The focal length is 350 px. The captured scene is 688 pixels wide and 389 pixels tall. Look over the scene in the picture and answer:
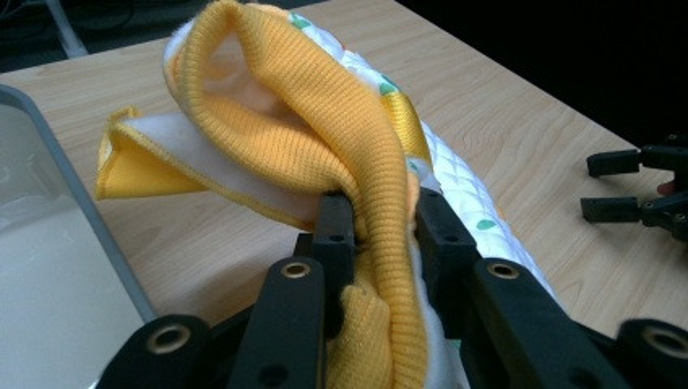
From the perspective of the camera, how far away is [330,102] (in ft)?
0.291

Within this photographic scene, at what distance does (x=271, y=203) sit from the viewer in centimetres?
10.7

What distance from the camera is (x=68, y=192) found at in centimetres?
24.2

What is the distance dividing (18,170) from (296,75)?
239 millimetres

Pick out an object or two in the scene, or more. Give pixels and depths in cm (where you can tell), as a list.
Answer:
- orange ribbed band [374, 268]
- cloth [268, 104]: 9.7 cm

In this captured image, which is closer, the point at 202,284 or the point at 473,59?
the point at 202,284

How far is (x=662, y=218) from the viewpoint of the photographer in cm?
26.2

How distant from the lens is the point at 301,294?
63mm

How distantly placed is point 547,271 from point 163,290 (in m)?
0.279

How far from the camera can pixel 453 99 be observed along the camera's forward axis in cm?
40.1

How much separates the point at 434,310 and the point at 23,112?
0.238 metres

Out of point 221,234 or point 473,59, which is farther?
point 473,59

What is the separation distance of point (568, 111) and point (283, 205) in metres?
0.444

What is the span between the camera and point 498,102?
0.411 m

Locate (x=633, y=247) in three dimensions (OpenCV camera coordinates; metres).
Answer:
(0.254, 0.047, 0.304)

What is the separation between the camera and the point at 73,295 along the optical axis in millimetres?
208

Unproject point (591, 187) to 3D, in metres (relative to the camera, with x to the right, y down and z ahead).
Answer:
(0.246, -0.007, 0.344)

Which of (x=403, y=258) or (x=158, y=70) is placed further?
(x=158, y=70)
